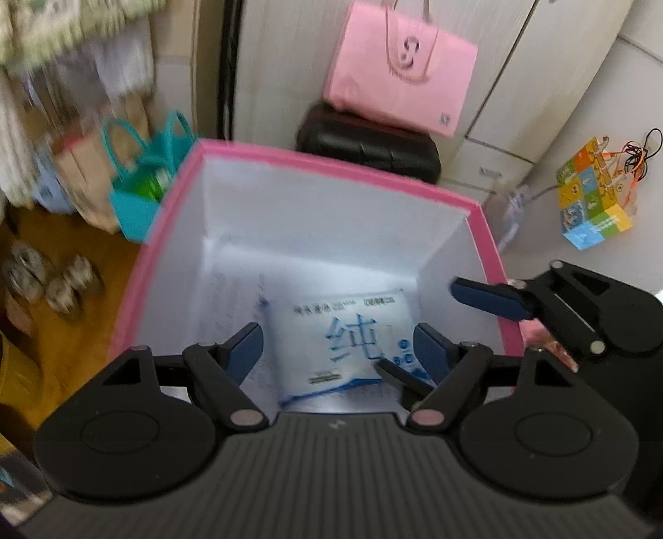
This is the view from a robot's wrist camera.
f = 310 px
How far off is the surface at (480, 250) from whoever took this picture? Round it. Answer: 21 centimetres from the camera.
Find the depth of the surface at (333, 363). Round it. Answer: I'd say 21 centimetres.
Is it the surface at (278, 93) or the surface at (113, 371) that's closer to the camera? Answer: That would be the surface at (113, 371).
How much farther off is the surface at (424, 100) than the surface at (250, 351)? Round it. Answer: Roughly 51 centimetres.
